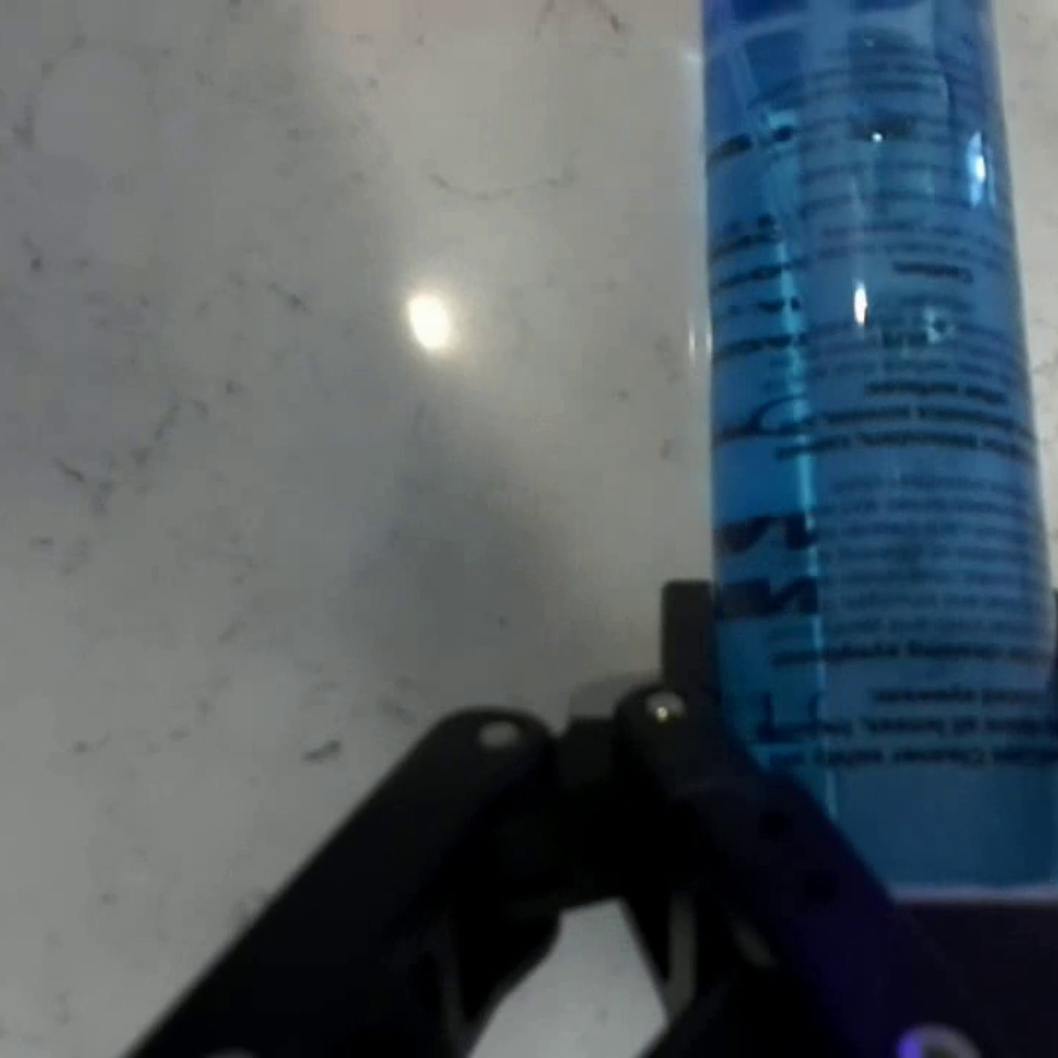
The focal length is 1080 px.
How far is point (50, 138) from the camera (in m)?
0.19
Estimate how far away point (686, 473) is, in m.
0.18
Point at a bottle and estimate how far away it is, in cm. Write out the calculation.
Pixel: (877, 509)
Edges: (713, 456), (1032, 425)
Size in pixels = sqrt((1032 - 713)^2 + (456 - 425)^2) = 321 px
Physical size ≈ 4.2 cm
Distance from the camera = focal length * physical size / size in pixels = 1080 * 4.2 / 321 = 14.1 cm
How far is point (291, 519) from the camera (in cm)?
17.6
